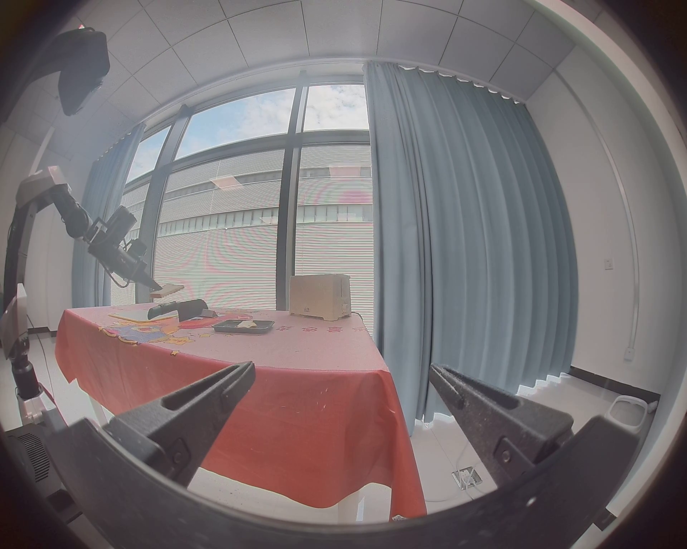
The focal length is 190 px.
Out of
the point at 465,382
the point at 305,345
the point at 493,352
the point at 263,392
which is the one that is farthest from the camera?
the point at 493,352

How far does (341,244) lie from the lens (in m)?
1.169

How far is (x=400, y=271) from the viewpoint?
3.036 ft

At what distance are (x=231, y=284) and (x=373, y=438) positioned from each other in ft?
4.291

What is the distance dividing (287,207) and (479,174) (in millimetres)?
1311

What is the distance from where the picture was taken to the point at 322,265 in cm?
116.9

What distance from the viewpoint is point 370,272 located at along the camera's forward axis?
1154 millimetres

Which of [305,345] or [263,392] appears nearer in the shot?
[263,392]

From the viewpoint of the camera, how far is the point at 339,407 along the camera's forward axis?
0.774ft

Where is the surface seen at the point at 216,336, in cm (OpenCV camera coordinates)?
(-29.5, 14.3, 37.3)

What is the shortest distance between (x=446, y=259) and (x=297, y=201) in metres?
1.003

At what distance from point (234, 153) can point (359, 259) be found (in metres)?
1.333

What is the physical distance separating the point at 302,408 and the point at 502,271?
133.7cm

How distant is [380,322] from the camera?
3.189ft

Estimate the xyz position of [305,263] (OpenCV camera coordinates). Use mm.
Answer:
(-238, -78, 1173)

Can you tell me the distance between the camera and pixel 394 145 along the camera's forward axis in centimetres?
94.8

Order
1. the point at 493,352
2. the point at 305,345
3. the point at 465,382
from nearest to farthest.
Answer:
the point at 465,382
the point at 305,345
the point at 493,352

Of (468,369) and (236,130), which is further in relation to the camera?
(236,130)

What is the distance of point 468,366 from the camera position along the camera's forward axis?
97.4 centimetres

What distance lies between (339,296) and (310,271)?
0.572 metres

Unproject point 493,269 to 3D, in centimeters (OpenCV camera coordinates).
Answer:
(94.1, -3.6, 97.9)

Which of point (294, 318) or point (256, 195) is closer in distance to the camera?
point (294, 318)

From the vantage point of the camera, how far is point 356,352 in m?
0.327
